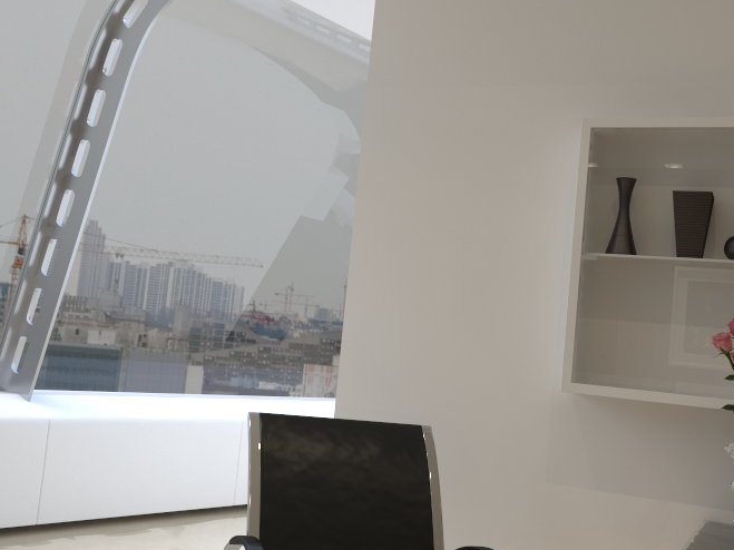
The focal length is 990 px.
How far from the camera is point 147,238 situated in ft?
20.5

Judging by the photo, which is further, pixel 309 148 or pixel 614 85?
pixel 309 148

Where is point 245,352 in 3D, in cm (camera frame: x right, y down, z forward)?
(-89, 57, 727)

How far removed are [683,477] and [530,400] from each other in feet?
1.82

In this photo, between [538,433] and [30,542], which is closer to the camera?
[538,433]

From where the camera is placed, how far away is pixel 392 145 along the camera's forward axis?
3.80 m

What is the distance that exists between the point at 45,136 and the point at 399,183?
8.47ft

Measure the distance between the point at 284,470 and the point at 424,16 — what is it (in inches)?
71.9

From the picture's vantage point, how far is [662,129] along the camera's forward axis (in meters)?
3.23

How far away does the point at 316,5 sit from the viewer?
501 centimetres

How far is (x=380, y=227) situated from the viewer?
3782 mm

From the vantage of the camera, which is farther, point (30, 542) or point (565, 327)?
point (30, 542)

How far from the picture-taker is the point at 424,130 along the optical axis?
3.75 meters

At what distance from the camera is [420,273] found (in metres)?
3.70

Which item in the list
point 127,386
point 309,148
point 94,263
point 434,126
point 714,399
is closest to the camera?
point 714,399

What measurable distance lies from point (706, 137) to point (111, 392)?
4420 mm

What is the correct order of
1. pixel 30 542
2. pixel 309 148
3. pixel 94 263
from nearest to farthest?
pixel 30 542, pixel 94 263, pixel 309 148

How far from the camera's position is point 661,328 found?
125 inches

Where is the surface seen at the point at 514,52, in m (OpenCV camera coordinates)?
(0.54, -0.82, 3.64)

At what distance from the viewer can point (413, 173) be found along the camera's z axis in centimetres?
375

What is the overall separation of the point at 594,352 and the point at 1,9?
355cm

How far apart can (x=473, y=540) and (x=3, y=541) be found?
2.84 meters

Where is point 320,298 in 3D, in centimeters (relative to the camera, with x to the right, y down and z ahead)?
(-37, 19, 772)
